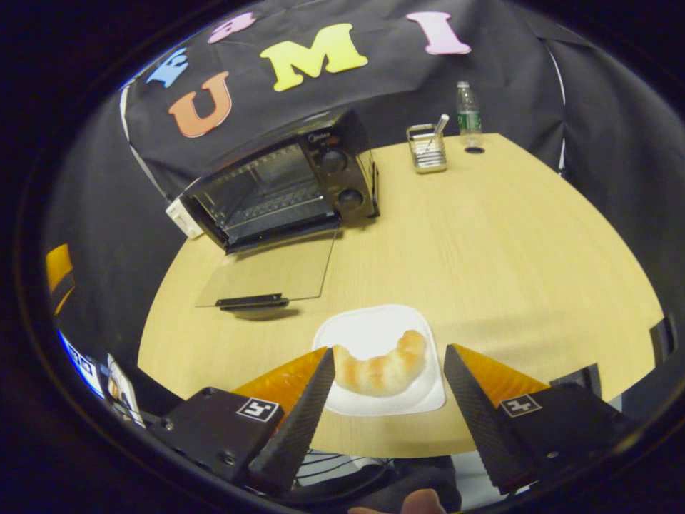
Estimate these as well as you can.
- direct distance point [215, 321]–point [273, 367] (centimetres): 18.1
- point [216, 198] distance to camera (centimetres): 40.9
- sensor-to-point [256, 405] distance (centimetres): 7.0
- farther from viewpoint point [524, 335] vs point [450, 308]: point [450, 308]
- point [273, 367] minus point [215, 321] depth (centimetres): -10.4
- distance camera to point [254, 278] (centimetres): 40.0
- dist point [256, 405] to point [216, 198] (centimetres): 45.7
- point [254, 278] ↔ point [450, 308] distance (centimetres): 33.2
